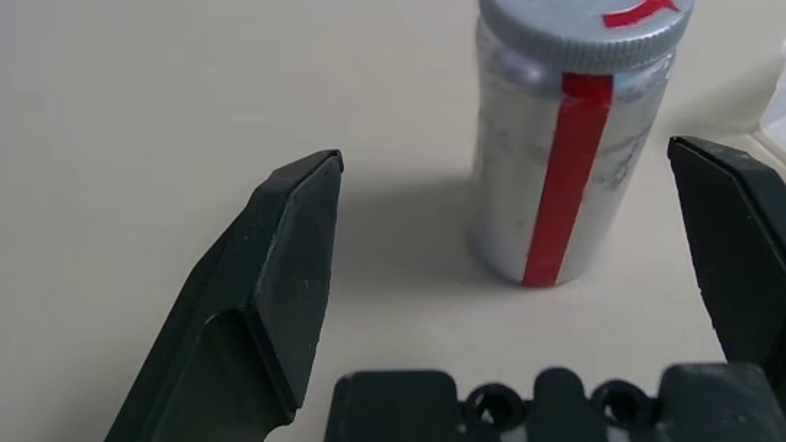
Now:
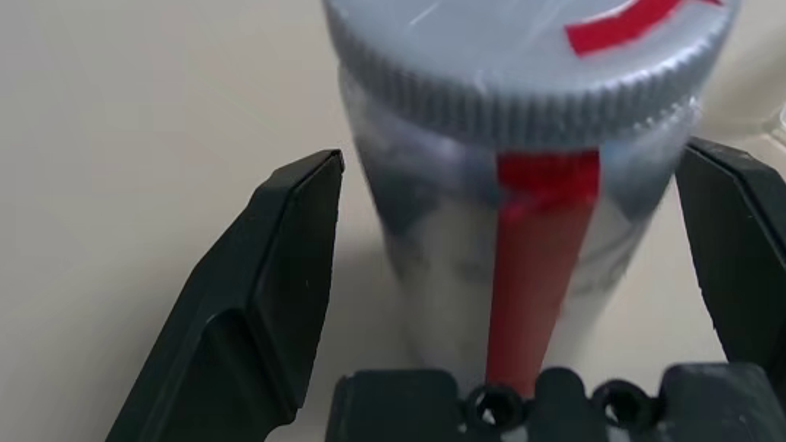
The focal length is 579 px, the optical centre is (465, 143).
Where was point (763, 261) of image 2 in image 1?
on the gripper
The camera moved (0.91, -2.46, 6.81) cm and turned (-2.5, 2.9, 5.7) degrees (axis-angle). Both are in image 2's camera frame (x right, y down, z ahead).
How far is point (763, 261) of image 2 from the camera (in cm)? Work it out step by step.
Same point in image 1: it moves with the camera, so can't triangulate
Estimated depth ≈ 8.7 cm
